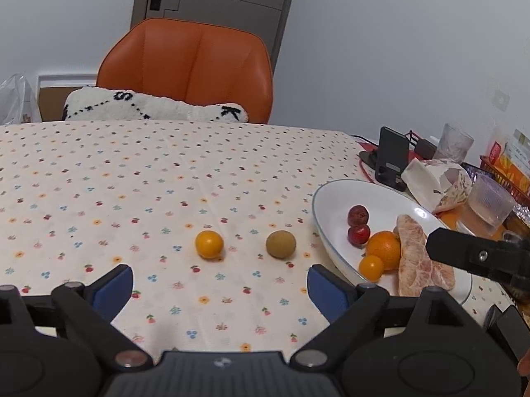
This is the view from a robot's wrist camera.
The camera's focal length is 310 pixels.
Q1. Grasp planning: width of the small orange fruit near <209, 243>, in millimeters? Return JSON.
A1. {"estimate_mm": 25}

Q2. Judging from the image, how far is the small dark red fruit near <358, 233> from the white plate near <333, 200>, in millimeters? Return JSON.
A2. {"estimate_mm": 55}

